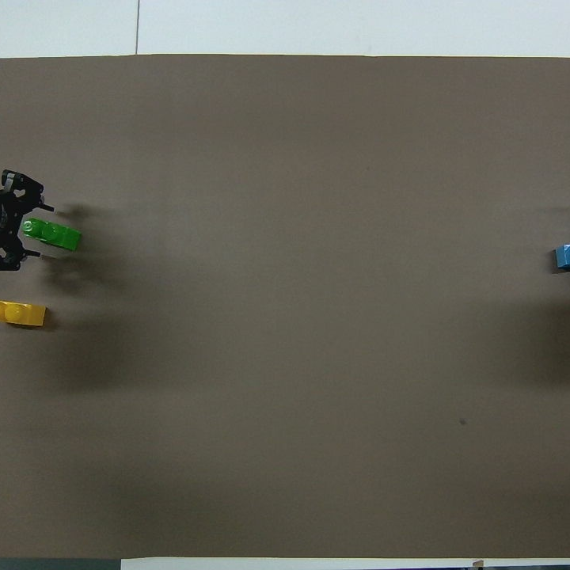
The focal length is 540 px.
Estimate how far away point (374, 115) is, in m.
0.889
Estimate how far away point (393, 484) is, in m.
0.821
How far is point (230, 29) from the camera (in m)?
0.911
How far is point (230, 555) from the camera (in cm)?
81.4
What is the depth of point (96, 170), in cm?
87.8
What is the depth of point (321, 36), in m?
0.908
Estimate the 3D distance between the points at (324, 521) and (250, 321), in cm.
32.3
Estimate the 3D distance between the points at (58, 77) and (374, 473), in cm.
82.1
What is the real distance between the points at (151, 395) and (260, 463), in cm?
19.9
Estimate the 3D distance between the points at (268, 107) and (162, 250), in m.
0.290
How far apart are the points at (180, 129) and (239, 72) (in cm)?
13.6
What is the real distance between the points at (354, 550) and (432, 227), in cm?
50.9
